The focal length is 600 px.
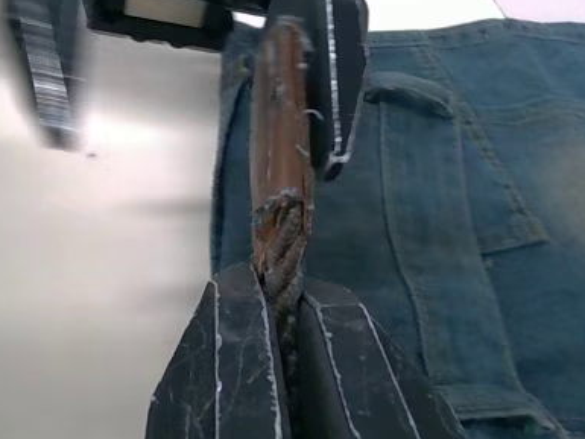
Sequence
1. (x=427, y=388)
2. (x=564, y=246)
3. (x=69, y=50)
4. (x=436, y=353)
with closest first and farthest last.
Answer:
(x=427, y=388), (x=69, y=50), (x=436, y=353), (x=564, y=246)

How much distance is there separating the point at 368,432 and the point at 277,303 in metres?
0.025

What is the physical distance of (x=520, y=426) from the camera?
0.711ft

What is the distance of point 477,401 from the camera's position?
218 millimetres

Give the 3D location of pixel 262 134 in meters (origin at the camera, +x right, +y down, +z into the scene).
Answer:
(-0.005, -0.015, 0.103)

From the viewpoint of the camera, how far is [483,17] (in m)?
0.403

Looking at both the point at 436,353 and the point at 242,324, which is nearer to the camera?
the point at 242,324

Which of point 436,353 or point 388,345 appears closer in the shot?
point 388,345

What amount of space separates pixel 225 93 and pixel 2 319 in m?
0.149

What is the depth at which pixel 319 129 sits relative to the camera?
11.0cm

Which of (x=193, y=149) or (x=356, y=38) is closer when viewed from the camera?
(x=356, y=38)

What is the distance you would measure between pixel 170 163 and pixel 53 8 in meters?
0.175

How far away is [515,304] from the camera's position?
0.253 m

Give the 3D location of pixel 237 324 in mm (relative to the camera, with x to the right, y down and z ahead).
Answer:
(-7, 13, 73)

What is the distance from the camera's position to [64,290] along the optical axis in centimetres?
22.5

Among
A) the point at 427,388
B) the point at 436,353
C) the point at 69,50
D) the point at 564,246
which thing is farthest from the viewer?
the point at 564,246

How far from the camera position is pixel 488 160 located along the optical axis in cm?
31.0

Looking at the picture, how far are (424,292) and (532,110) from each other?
0.158 meters

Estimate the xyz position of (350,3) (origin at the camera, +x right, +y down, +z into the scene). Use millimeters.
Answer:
(12, -44, 122)

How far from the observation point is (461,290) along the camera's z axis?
24.7 cm

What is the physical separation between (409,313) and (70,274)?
135 mm

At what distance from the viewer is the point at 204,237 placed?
25.3 centimetres

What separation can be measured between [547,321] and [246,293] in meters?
0.207
